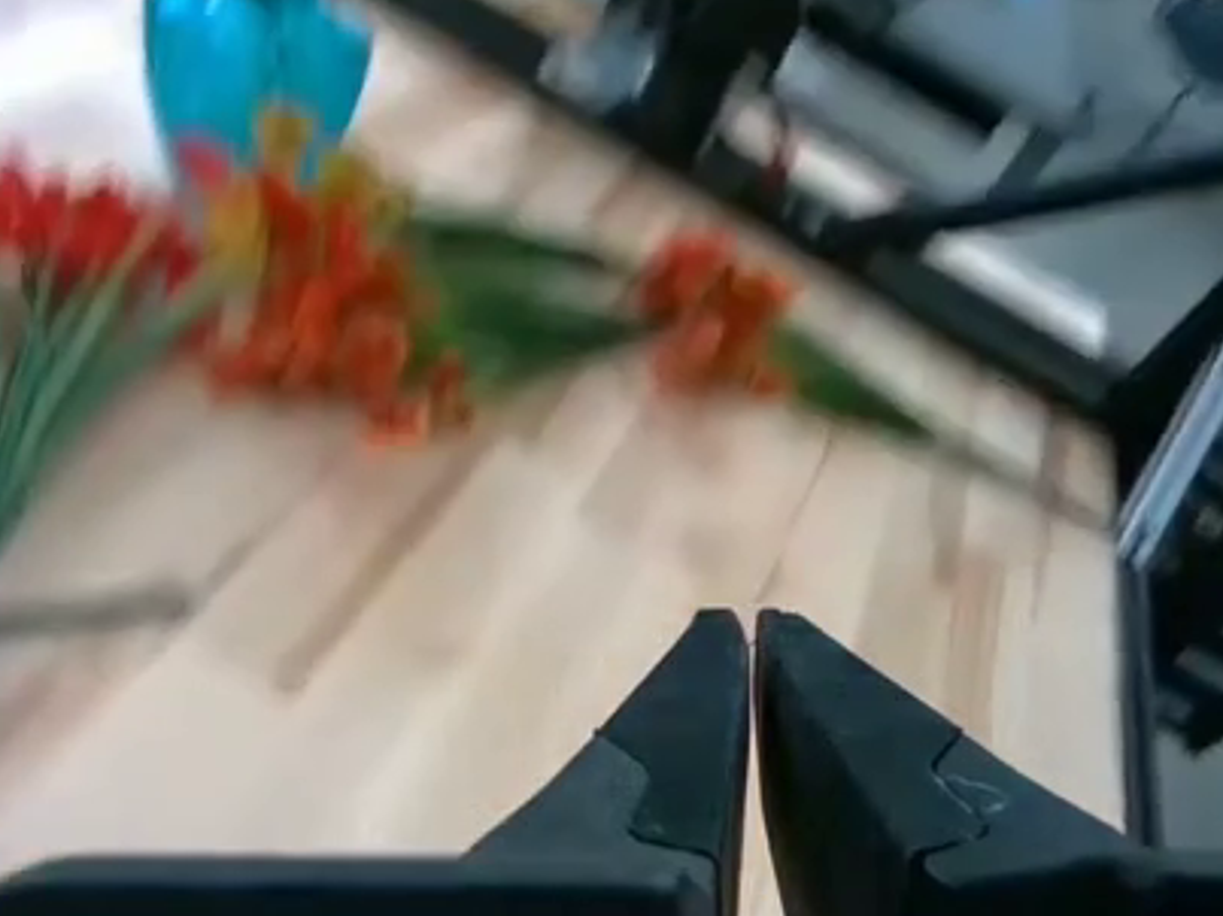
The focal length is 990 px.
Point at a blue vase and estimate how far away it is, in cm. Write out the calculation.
Pixel: (250, 43)
Opposite edges: (147, 56), (363, 24)
Size in the image = sqrt((363 - 147)^2 + (56 - 24)^2) = 218 px
Actual size ≈ 8.6 cm
Depth = focal length * actual size / size in the image = 990 * 8.6 / 218 = 39.1 cm
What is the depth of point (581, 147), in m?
0.617
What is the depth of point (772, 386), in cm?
50.3
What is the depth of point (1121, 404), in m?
0.631
